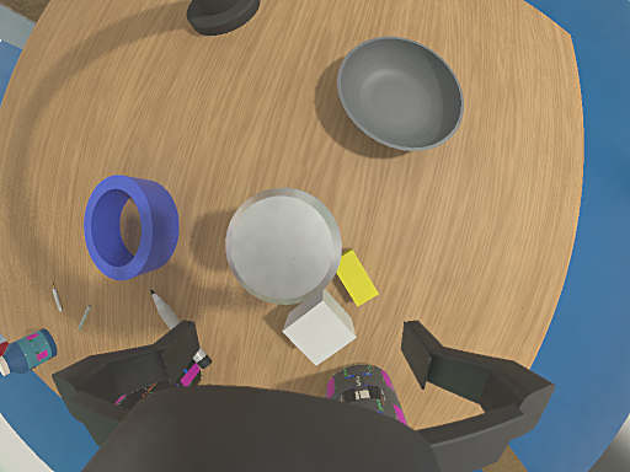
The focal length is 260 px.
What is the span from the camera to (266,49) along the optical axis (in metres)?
0.231

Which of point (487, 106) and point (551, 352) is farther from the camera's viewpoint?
point (551, 352)

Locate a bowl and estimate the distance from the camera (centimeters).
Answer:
(400, 94), 22.7 centimeters

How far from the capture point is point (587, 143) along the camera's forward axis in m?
0.804

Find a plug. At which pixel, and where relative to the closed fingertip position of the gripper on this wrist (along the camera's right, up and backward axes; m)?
(57,298), offset (-0.388, -0.051, -0.155)

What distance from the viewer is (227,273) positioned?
252 mm

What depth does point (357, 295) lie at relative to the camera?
232 mm

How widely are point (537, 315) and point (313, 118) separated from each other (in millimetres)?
358

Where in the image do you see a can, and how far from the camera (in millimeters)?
(283,246), 112 millimeters

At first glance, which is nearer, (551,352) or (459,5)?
(459,5)

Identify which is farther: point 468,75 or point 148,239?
point 468,75

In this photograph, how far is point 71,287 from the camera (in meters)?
0.264

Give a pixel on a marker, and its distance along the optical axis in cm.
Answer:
(174, 320), 24.6 cm

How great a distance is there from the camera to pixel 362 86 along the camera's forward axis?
226 mm

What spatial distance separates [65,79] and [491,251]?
66.1 cm

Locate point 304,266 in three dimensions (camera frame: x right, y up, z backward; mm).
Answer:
(-4, -13, -112)

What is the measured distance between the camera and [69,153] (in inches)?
9.77

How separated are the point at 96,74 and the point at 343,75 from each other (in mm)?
356

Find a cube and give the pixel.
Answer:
(319, 327)

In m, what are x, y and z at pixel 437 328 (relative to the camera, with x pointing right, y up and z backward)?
(0.130, -0.099, -0.249)

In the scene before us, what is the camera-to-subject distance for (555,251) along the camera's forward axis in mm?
236

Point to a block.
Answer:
(356, 278)

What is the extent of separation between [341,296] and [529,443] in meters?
2.086
